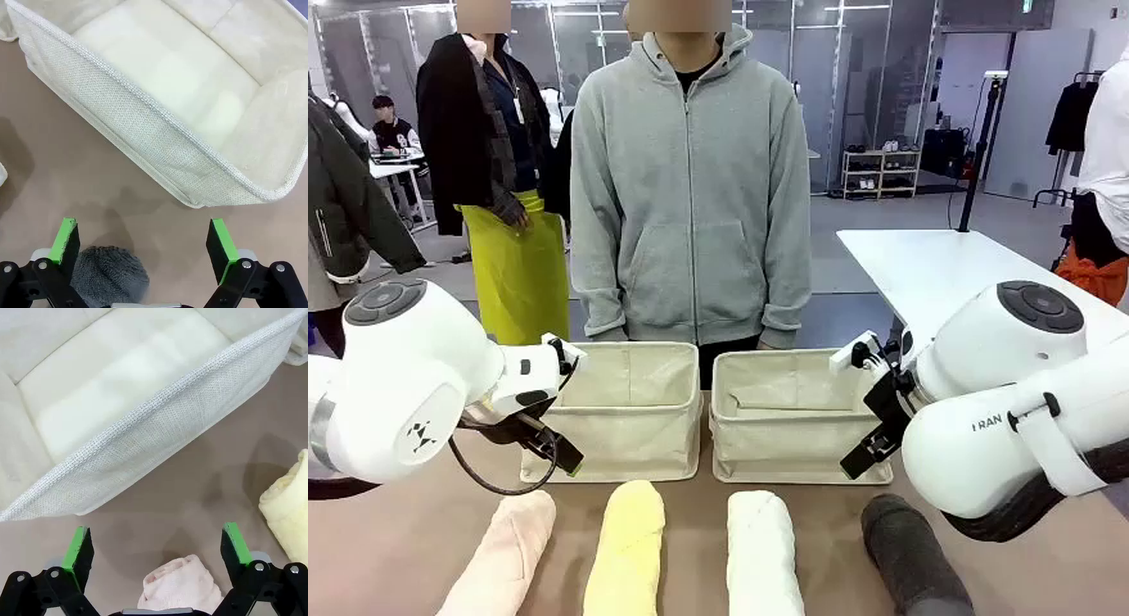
Query: depth of point column 75, row 240
No need to be exact. Answer in a sentence.
Result: That's 118mm.
Query: What is the distance between the camera and the grey towel at column 109, row 276? No need to be exact. Tell me briefly.
Result: 163mm or so.
Query: In this picture, how far from the camera is point column 288, row 174? No need to be exact. Tell me briefly.
Result: Somewhere near 135mm.
Query: Check which of point column 10, row 157 and point column 261, row 239 is farther from the camera. Tell me briefly.
Result: Farther: point column 261, row 239
